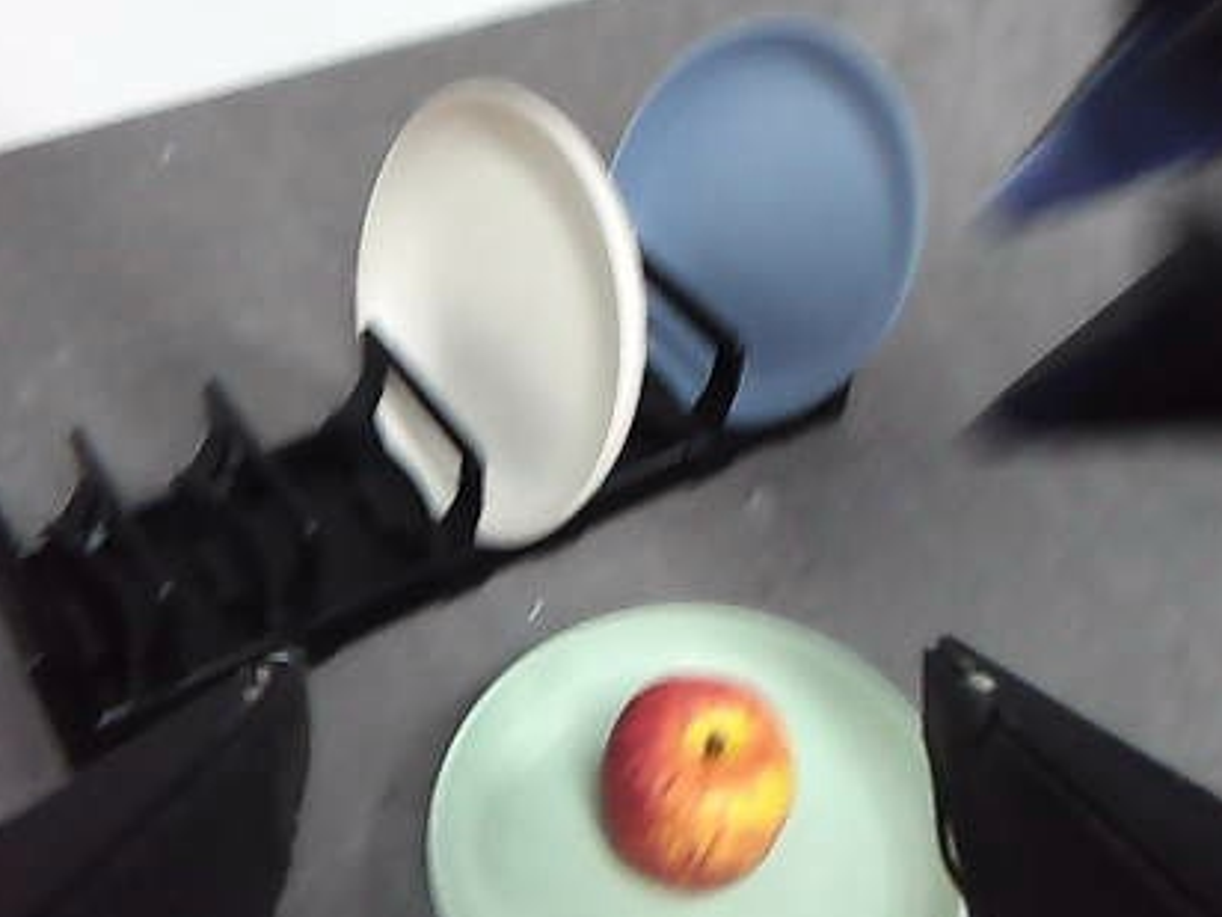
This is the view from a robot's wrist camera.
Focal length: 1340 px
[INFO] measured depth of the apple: 18.9 inches.
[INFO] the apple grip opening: 2.8 inches.
